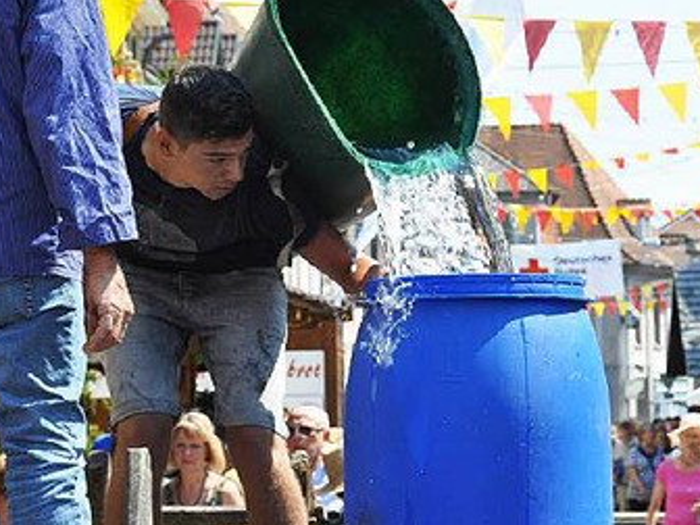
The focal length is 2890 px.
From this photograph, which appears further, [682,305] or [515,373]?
[682,305]

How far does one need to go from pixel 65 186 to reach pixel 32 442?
0.54m

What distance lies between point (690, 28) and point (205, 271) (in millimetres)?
15591

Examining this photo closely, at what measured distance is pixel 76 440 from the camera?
607 cm

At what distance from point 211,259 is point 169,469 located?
14.8 feet

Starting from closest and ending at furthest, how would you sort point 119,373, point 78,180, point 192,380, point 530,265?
point 78,180, point 119,373, point 192,380, point 530,265

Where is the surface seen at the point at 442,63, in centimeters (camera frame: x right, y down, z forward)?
(25, -54, 789)

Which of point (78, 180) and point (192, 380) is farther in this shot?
point (192, 380)

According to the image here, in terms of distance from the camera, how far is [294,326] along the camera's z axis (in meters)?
32.7

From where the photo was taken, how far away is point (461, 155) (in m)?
7.80

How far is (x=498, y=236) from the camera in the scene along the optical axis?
7.80 metres

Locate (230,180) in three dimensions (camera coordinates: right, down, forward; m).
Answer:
(-0.29, -0.20, 6.91)

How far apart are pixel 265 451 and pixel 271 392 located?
34 centimetres

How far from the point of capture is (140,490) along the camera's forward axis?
5400mm

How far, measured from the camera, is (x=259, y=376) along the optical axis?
23.9 ft

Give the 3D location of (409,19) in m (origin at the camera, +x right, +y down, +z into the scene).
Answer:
(0.16, -0.66, 7.90)

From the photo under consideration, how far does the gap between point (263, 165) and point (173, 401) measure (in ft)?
2.10

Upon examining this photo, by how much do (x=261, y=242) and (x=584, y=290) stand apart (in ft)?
3.04

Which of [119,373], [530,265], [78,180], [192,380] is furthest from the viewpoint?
[530,265]

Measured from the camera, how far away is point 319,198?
7235 millimetres

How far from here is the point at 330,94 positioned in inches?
312

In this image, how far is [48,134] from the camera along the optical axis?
5.91m

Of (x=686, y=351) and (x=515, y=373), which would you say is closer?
(x=515, y=373)
